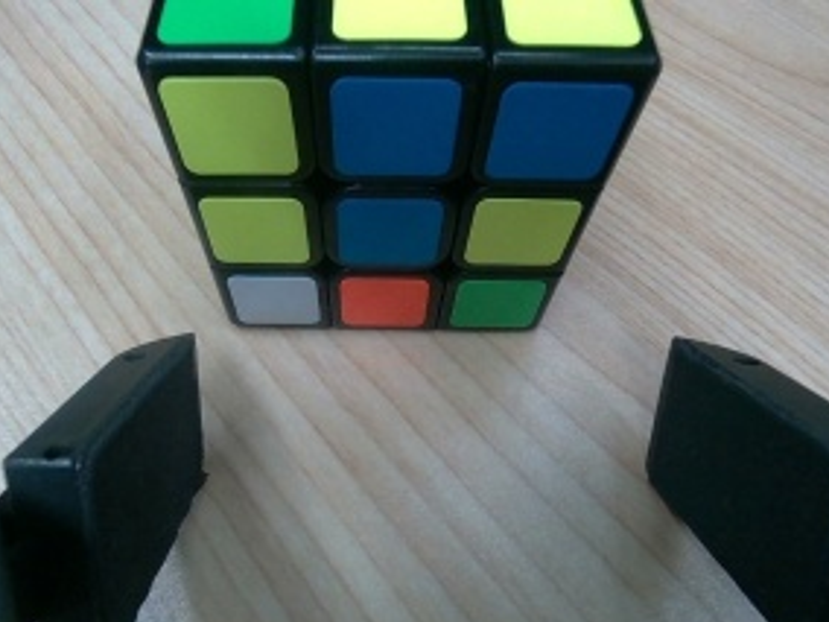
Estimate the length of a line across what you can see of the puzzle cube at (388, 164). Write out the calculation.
Real size ≈ 4.8 cm
Endpoints: (176, 164), (611, 164)
Apparent size = 611 − 176 = 435 px
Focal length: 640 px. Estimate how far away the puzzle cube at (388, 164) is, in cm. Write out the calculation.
Distance = focal length × real size / apparent size = 640 × 4.8 / 435 = 7.1 cm
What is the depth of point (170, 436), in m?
0.077
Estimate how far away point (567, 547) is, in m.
0.096
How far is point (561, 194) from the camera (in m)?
0.073
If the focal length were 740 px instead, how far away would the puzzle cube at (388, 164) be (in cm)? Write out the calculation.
Distance = focal length × real size / apparent size = 740 × 4.8 / 435 = 8.2 cm
